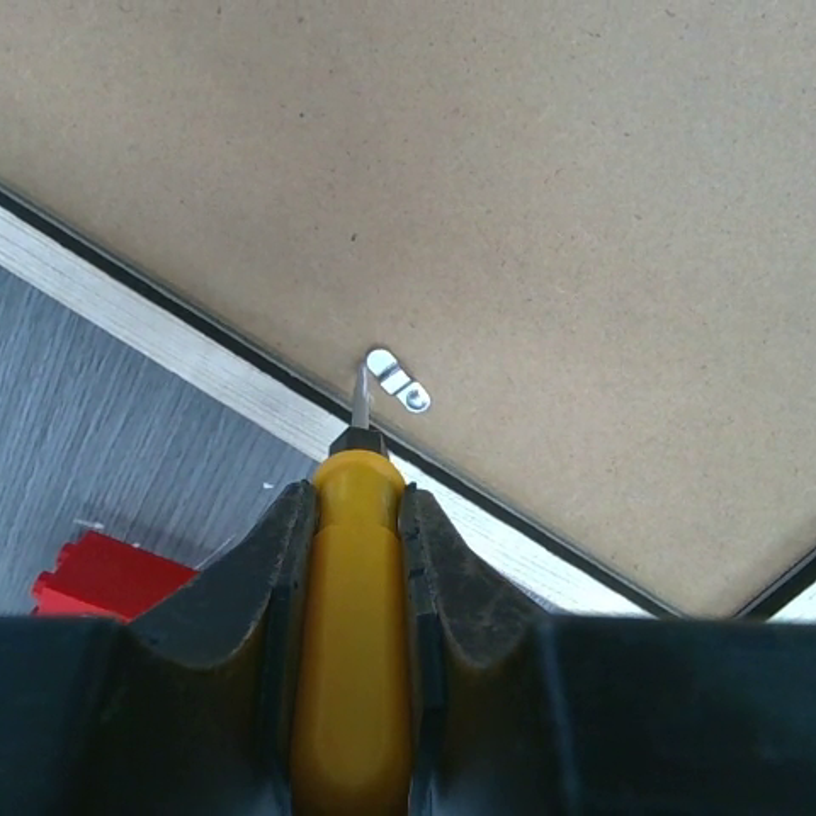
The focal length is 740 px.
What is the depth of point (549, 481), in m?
0.218
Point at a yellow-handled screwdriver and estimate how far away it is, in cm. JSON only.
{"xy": [354, 687], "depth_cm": 9.2}
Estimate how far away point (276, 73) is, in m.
0.177
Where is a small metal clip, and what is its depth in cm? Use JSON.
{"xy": [395, 381], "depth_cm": 20.9}
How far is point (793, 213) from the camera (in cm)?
17.6
